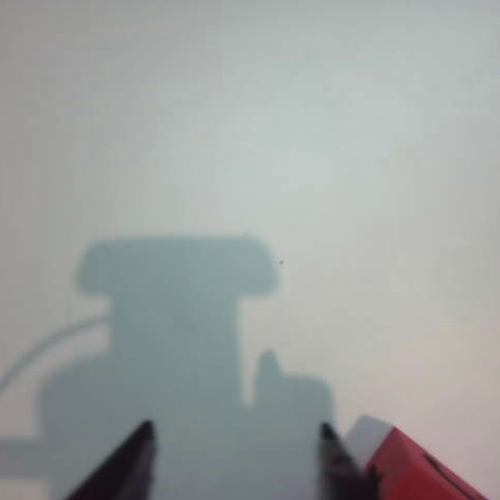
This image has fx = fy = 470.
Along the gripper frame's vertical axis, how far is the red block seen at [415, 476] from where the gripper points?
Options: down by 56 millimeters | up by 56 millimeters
down by 56 millimeters
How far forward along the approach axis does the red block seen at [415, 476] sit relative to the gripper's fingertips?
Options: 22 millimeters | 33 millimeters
33 millimeters
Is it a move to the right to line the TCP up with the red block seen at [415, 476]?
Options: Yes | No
Yes
